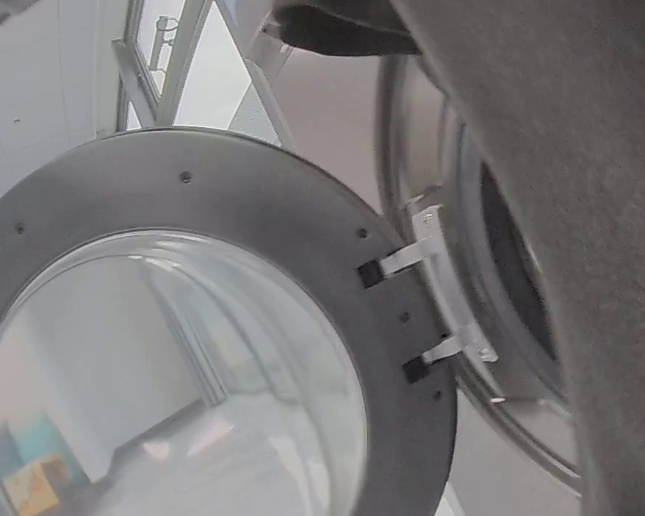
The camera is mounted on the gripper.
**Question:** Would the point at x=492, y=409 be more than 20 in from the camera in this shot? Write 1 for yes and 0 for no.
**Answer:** 0

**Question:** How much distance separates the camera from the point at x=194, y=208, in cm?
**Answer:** about 26.5 cm

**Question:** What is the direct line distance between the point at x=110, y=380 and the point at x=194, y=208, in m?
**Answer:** about 0.132 m

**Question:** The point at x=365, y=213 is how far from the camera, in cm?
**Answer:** about 27.7 cm

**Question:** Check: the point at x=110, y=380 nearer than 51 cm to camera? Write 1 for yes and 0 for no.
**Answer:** 1

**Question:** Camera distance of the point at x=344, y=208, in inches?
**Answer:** about 10.8 in

